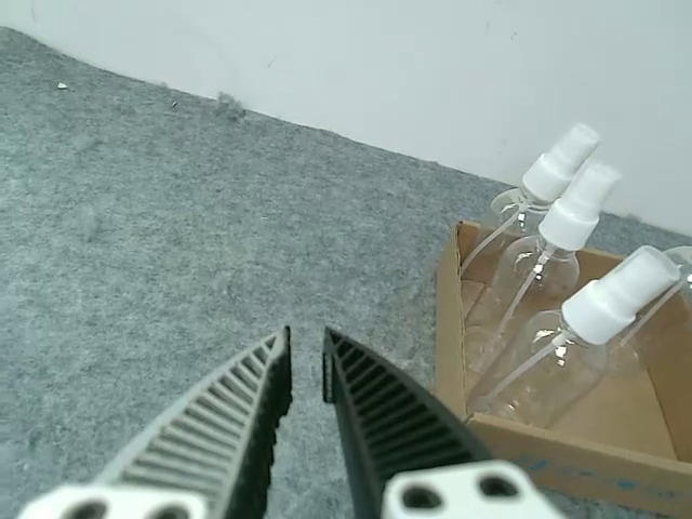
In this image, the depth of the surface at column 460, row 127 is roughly 56.6 centimetres.
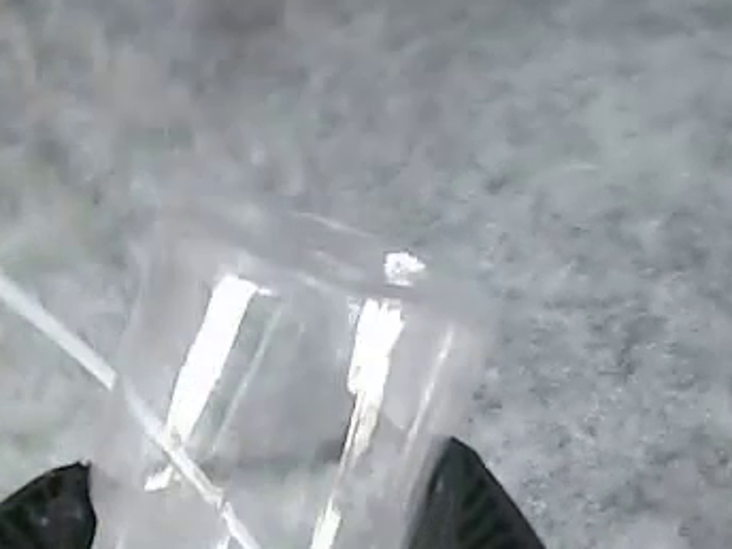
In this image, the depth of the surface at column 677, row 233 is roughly 19.0 centimetres.
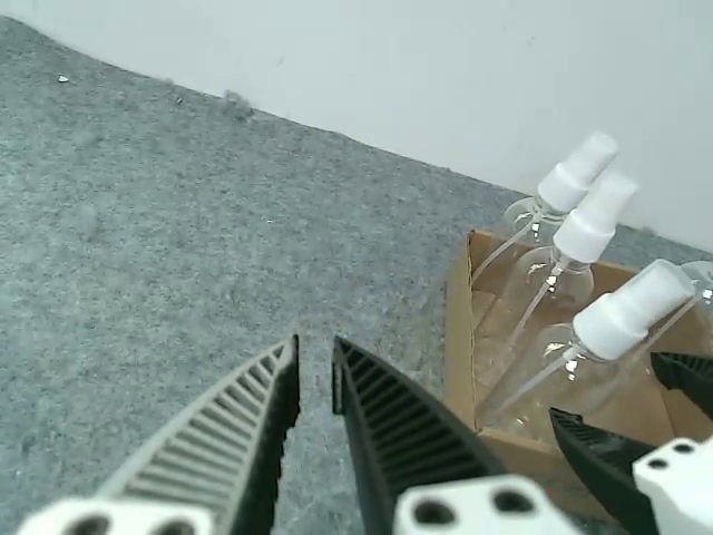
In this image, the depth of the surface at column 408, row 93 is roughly 54.3 centimetres.
